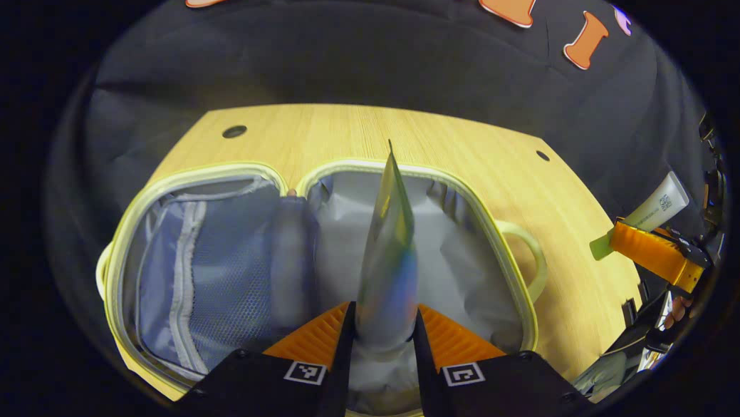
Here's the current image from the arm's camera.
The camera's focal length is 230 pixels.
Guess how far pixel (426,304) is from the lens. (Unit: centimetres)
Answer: About 22.6 centimetres.
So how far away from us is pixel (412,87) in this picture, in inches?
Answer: 19.0 inches, roughly.
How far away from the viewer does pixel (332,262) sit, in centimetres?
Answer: It's about 24.3 centimetres away.
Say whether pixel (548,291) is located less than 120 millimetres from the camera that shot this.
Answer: no
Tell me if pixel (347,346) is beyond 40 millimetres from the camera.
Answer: yes
